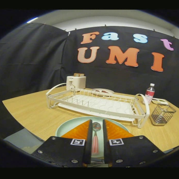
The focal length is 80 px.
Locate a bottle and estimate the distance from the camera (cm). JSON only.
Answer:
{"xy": [150, 93], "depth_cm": 45.0}

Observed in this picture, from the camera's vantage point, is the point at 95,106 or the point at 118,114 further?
the point at 95,106

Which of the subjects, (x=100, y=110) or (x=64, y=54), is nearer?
(x=100, y=110)

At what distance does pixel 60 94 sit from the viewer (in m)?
0.441

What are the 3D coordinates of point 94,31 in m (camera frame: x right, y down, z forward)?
(0.042, -0.827, 0.795)

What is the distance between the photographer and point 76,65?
975mm

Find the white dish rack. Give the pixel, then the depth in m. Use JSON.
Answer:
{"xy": [95, 105], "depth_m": 0.465}

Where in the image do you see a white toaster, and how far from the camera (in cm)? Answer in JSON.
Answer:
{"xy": [75, 82], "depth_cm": 68.8}

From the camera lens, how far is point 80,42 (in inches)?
35.22

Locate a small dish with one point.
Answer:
(102,91)

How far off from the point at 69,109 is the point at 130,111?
0.308 metres

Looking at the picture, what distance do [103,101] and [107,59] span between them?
535mm

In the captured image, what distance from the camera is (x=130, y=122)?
29.9 cm

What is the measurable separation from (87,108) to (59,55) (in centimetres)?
102.5

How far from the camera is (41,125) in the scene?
251mm

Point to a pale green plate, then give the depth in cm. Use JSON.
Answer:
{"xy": [72, 124], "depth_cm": 24.5}

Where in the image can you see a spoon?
(96, 135)

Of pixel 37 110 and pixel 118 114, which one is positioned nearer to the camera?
pixel 118 114

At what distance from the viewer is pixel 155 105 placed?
467mm

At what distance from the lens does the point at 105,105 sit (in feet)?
1.517

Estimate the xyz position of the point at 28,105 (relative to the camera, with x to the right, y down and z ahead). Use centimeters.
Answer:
(-36.2, 10.5, 39.8)

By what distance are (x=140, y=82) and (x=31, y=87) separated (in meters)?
1.211

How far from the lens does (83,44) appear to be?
0.884 meters
